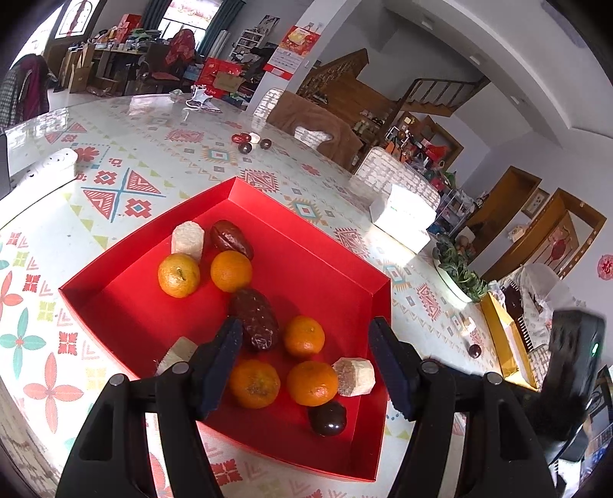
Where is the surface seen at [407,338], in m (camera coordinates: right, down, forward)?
(0.135, 0.106, 0.280)

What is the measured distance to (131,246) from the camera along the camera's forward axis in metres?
0.14

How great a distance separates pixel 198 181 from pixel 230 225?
13.0cm

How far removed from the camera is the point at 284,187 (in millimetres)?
401

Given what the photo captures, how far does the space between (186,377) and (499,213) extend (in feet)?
13.42

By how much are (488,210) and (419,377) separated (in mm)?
4289

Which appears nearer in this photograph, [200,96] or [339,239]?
[339,239]

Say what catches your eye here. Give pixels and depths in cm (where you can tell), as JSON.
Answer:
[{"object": "white power strip", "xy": [38, 180]}, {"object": "red tray", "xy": [326, 276], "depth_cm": 27.7}, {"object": "dark round fruit", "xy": [328, 418], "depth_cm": 13.5}]

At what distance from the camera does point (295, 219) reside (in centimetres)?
27.5

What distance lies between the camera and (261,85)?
2.07 m

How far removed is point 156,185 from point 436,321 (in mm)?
469

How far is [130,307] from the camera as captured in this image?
0.13 metres

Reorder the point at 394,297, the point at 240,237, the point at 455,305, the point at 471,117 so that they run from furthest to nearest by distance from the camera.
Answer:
1. the point at 471,117
2. the point at 455,305
3. the point at 394,297
4. the point at 240,237

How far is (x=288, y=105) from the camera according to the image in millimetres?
831

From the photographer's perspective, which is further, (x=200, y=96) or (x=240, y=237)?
(x=200, y=96)

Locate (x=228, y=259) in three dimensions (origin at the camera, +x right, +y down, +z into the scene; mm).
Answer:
(-62, 1, 181)

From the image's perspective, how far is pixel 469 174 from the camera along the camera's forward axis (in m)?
3.86

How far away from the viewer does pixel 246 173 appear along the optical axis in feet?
1.21
